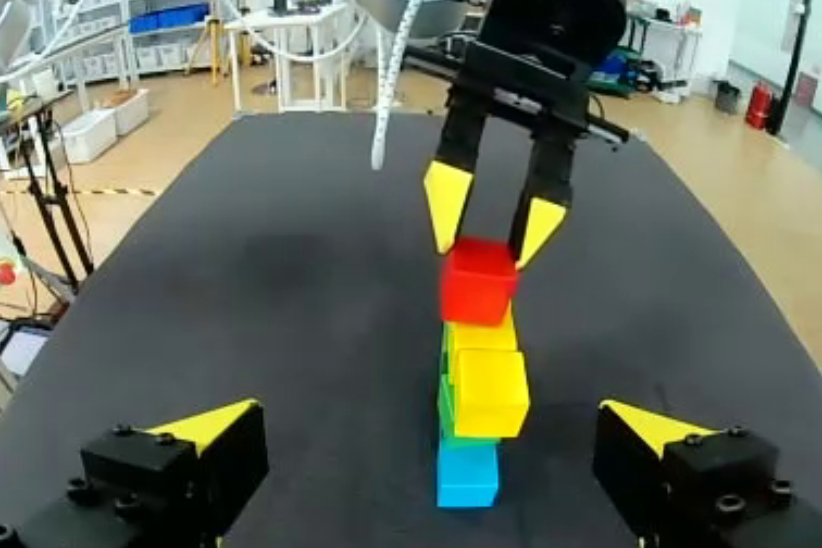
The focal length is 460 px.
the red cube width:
3.4 cm
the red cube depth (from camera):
20.8 cm
